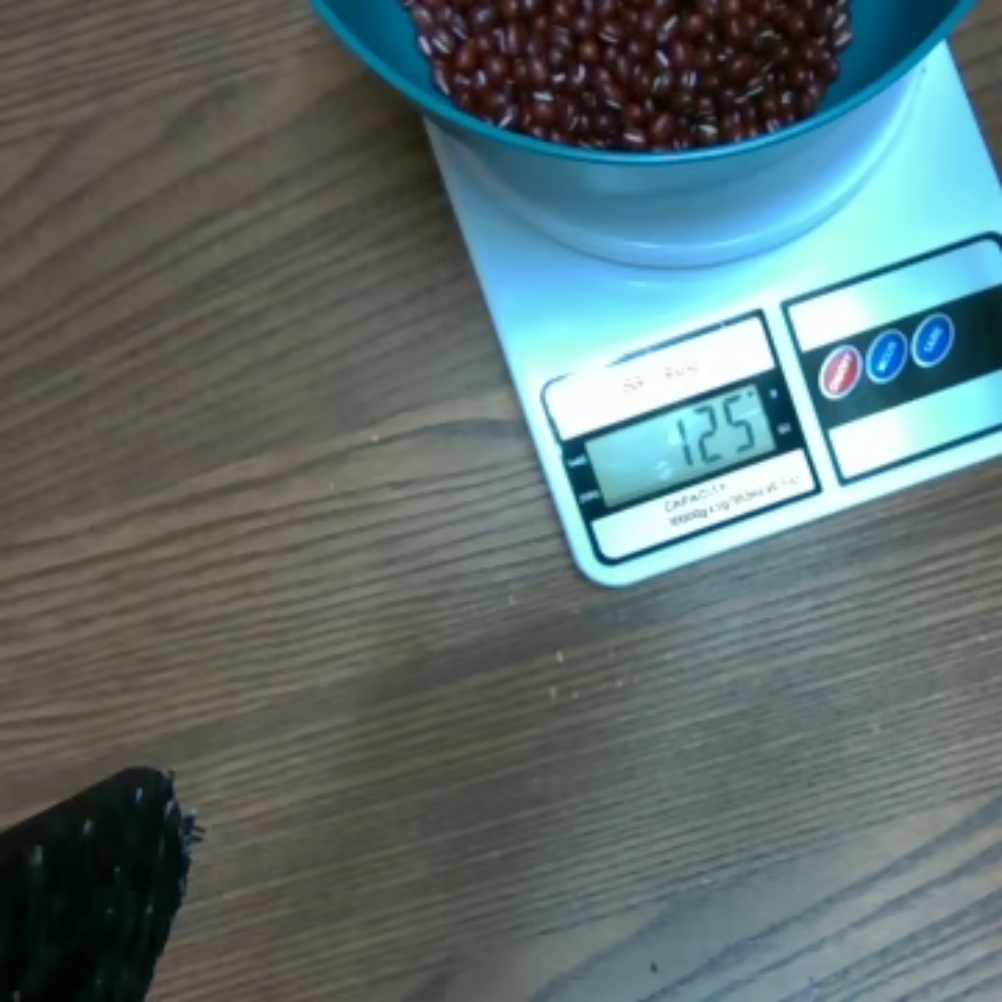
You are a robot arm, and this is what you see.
1. Which direction must the white scale @ (786,379) be moved, horizontally, to be centred in the photograph?
left
2. Is the display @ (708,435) under 0.8 cm wide?
nope
3. To move the display @ (708,435) onto the spot where the white scale @ (786,379) is, which way and how far in camera left/right, up/down and forward/back? Measure in centimetres.
2.2 cm right, 1.6 cm up and 0.0 cm back
